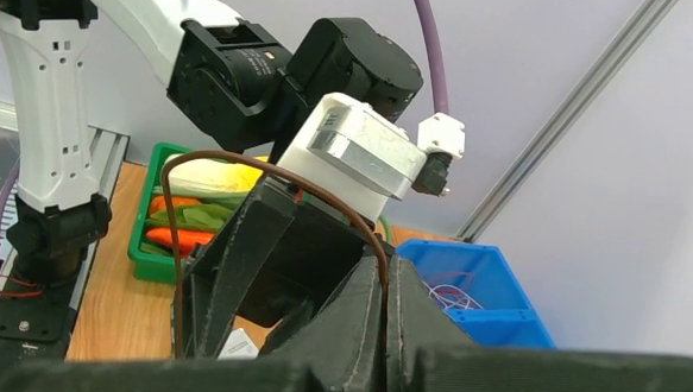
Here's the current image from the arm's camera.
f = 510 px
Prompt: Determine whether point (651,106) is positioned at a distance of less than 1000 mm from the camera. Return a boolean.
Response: True

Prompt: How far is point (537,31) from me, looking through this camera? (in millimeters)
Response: It's roughly 854 mm from the lens.

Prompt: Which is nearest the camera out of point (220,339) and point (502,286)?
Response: Going with point (220,339).

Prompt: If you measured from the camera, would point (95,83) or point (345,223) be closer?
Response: Looks like point (345,223).

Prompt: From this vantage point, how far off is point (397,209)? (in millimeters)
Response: Point (397,209) sits about 1086 mm away.

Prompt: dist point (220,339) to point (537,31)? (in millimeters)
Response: Around 804 mm, point to point.

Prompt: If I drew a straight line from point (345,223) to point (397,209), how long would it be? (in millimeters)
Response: Roughly 843 mm.

